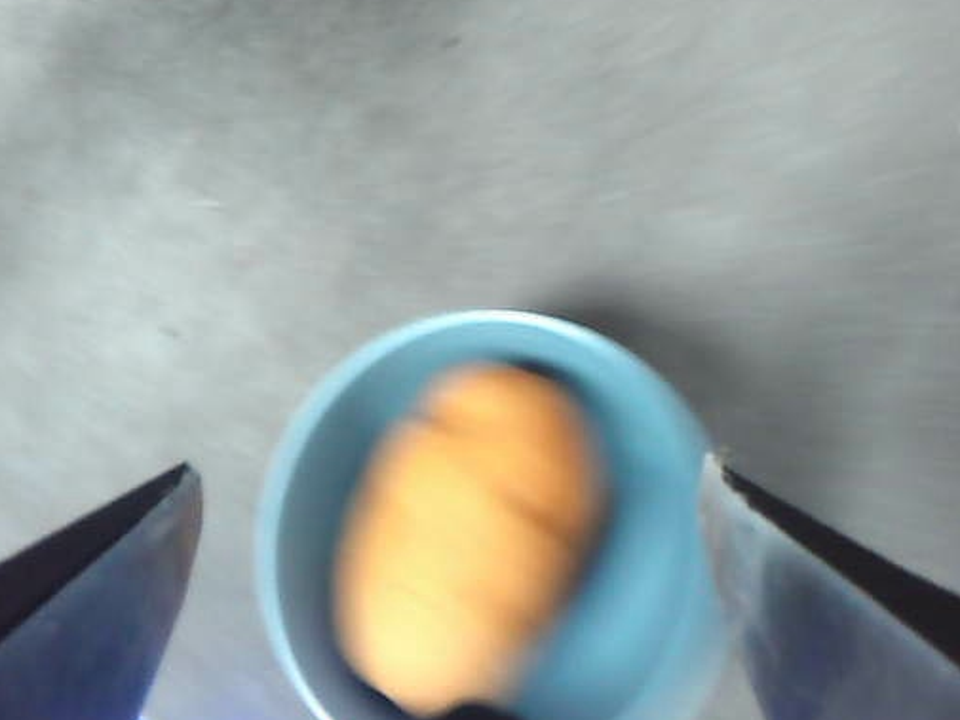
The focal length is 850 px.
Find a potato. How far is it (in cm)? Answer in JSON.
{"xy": [466, 530], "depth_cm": 21.5}
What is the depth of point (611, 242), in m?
0.28
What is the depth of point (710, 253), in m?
0.27
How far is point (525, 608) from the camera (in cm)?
21.5
